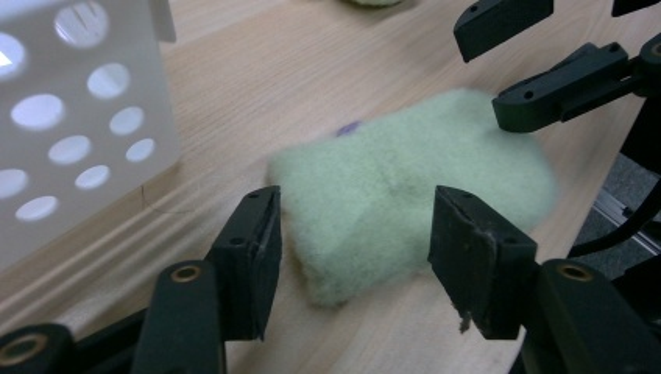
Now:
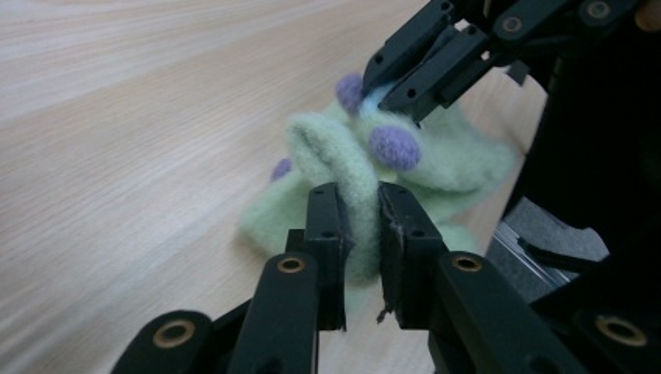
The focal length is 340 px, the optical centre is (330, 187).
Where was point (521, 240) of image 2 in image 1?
[627, 211]
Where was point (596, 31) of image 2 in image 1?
moved
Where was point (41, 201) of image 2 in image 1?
[206, 109]
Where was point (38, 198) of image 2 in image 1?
[203, 107]
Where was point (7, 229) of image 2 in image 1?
[187, 128]
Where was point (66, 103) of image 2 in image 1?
[212, 35]
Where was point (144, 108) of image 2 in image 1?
[271, 37]
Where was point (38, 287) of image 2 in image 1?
[213, 171]
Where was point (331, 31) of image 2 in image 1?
out of view
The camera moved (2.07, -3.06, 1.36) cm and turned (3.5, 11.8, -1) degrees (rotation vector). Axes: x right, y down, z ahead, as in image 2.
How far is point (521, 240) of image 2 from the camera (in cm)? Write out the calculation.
In image 1: (627, 211)
Lens distortion: small
Corrected for the turn = (627, 211) rotated by (-3.5, -11.8, 1) degrees = (522, 231)
Shift in y = 231 - 240 = -9 px, too small to triangulate
Estimated depth ≈ 126.6 cm
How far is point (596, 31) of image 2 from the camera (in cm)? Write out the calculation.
In image 1: it moved, so can't triangulate
Estimated depth ≈ 10.4 cm
